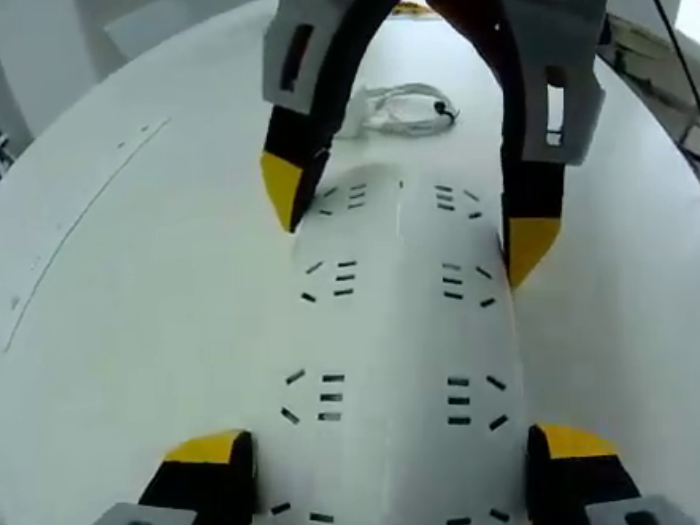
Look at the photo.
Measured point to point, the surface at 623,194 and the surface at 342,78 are 221 mm apart.
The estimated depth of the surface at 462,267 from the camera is 119 mm.
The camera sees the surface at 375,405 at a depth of 93 mm.
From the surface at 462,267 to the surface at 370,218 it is 41 mm.
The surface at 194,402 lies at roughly 132 mm from the camera.
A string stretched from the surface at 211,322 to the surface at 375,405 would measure 100 mm.
